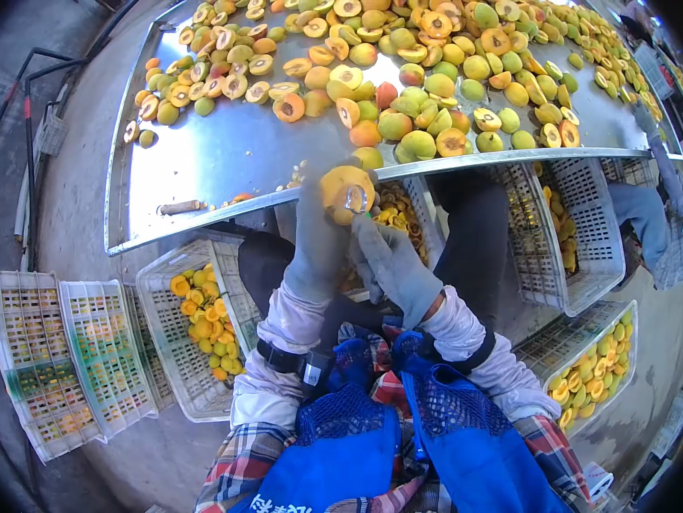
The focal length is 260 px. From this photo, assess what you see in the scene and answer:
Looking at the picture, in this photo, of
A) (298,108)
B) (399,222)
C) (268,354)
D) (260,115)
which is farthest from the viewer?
(399,222)

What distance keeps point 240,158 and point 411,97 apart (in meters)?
0.363

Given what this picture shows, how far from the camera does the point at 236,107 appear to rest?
19.78 inches

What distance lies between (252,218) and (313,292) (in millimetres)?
719

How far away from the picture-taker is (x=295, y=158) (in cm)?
48.1

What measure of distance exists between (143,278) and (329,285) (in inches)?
28.48

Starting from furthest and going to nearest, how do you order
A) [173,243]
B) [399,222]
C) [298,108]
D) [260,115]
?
[173,243] > [399,222] > [260,115] > [298,108]

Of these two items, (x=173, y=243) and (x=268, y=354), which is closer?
(x=268, y=354)

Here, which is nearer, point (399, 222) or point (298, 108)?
point (298, 108)

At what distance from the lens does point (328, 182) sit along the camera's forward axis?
272 mm

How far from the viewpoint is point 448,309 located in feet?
0.885

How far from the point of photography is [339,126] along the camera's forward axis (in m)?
0.469

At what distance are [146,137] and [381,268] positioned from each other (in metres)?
0.712

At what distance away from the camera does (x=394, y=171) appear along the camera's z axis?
394 millimetres

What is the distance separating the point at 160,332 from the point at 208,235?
0.417 metres

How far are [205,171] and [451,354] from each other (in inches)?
22.73

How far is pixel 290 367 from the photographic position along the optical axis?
0.315 metres

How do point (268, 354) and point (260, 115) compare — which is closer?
point (268, 354)

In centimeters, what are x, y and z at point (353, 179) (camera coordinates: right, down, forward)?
(1.3, -8.3, 27.5)

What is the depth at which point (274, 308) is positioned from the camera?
0.305 m

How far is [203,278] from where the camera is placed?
32.86 inches

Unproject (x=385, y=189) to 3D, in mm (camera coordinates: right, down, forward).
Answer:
(131, -196, 748)

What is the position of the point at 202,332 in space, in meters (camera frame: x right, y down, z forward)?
(-0.473, 0.262, 0.775)
